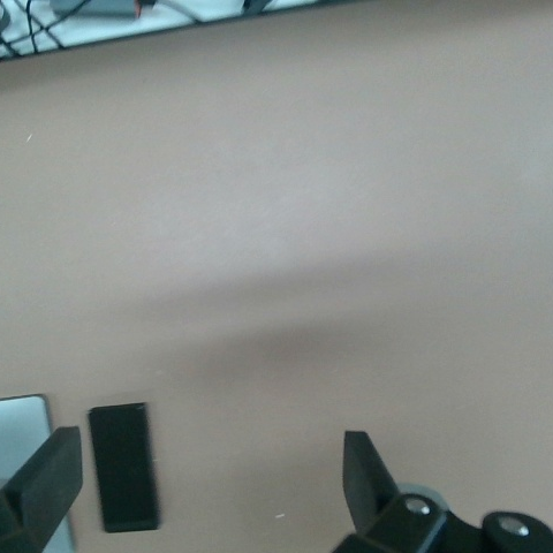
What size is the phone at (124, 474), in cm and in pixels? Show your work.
Actual size: about 16.0 cm
Edges: (116, 406), (131, 530)
Size in pixels = sqrt((131 - 116)^2 + (530 - 406)^2) = 125 px
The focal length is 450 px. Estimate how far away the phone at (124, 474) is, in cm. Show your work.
Distance = focal length * actual size / size in pixels = 450 * 16.0 / 125 = 57.6 cm
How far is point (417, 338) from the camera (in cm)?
53.1
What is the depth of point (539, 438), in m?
0.54
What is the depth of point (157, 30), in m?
0.51
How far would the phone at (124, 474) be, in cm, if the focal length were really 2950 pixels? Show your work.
Distance = focal length * actual size / size in pixels = 2950 * 16.0 / 125 = 377.6 cm
